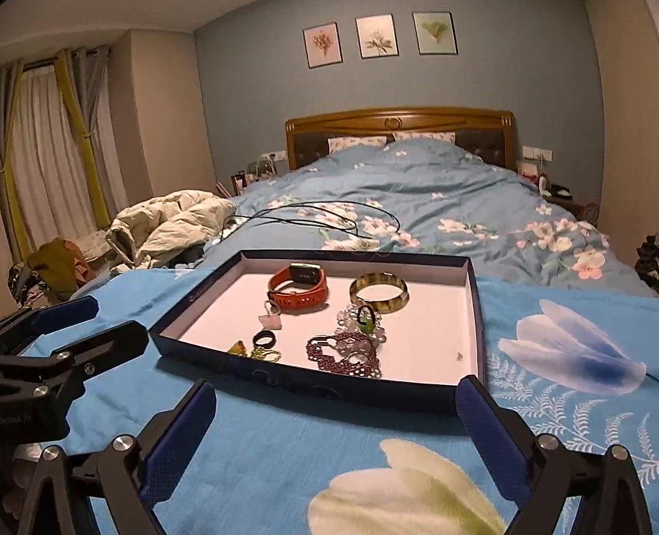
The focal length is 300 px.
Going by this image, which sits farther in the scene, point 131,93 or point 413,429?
point 131,93

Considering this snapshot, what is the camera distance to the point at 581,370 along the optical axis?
170mm

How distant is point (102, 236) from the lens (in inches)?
73.15

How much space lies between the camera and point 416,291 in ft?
1.016

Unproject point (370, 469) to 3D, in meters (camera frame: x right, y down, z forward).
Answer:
(0.024, 0.118, 0.144)

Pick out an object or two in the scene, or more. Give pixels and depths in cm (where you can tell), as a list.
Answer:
- black ring [266, 339]
- orange watch [298, 287]
- shallow dark blue box [323, 390]: 19.5 cm
- blue flowered blanket [381, 495]: 12.7 cm
- purple bead bracelet [345, 354]
- yellow-green bangle [379, 292]

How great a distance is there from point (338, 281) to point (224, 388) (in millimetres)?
180

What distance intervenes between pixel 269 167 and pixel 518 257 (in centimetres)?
240.9

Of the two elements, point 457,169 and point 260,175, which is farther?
point 260,175

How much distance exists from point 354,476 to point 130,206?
297.8cm

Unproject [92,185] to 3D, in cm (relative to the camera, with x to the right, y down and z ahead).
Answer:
(-202.5, -77.0, 187.7)

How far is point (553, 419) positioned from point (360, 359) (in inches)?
6.34

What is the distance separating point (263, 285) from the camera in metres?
0.366

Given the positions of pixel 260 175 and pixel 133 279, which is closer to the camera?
pixel 133 279

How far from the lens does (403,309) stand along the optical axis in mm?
284

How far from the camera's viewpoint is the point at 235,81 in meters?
2.332

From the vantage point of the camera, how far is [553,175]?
1.756 meters

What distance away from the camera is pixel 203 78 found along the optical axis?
2.403m
